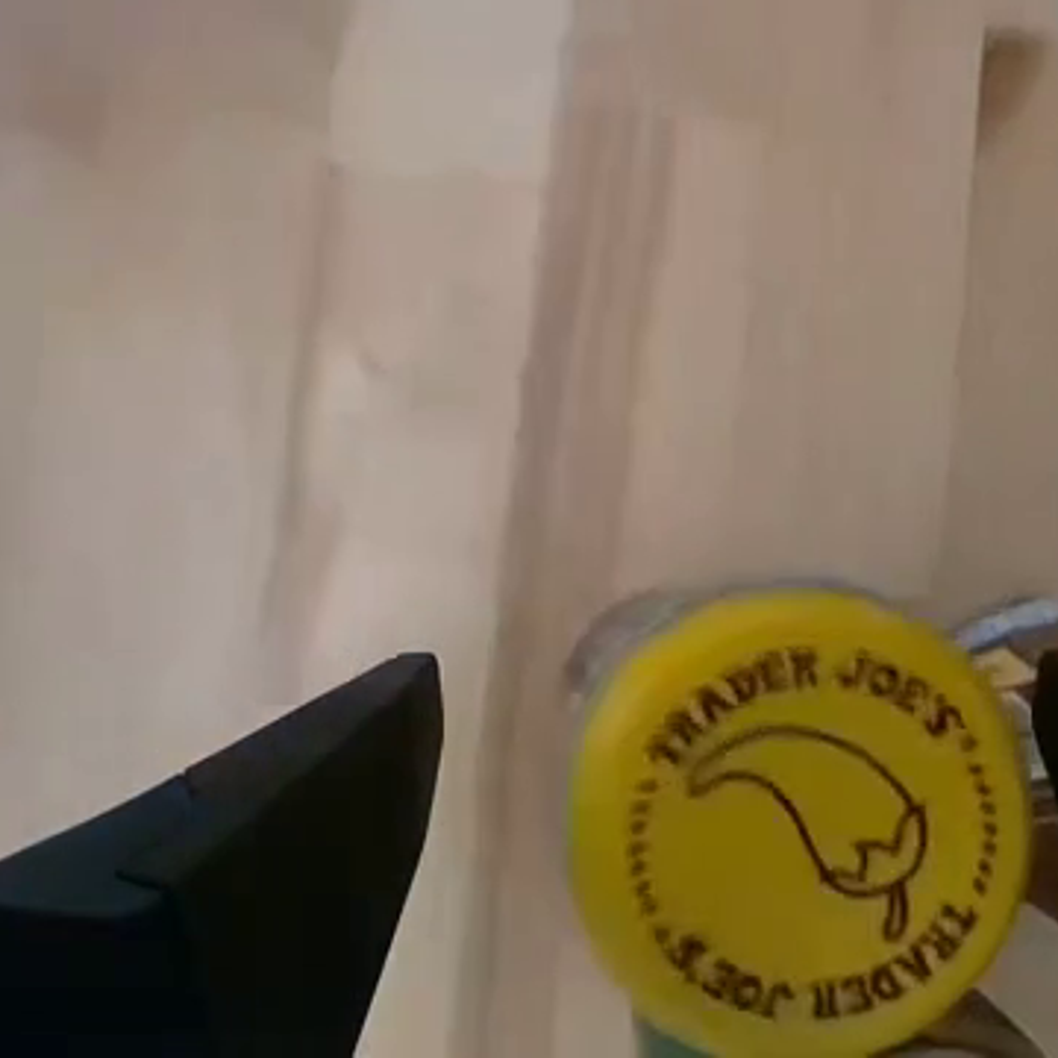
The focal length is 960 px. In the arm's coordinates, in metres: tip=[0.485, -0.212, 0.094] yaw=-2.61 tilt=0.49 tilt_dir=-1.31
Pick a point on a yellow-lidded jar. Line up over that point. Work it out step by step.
Yellow-lidded jar: at (800, 824)
Spot straight below the gripper: (727, 704)
Gap right in the picture ≈ 0.004 m
Gap up in the picture ≈ -0.011 m
Picture right, in the arm's axes = (cos(yaw), sin(yaw)) = (cos(-2.61), sin(-2.61)) = (-0.862, -0.507)
Picture up, in the arm's axes = (-sin(yaw), cos(yaw)) = (0.507, -0.862)
Move = gap right · picture right + gap up · picture up = 0.004 · (-0.862, -0.507) + (-0.011) · (0.507, -0.862) = (-0.009, 0.007) m
Target = tip + move = (0.485, -0.212) + (-0.009, 0.007) = (0.476, -0.205) m
Length of the move = √((-0.009)² + 0.007²) = 0.011 m
Lined up already (within 0.02 m)? 0.011 < 0.02, so yes
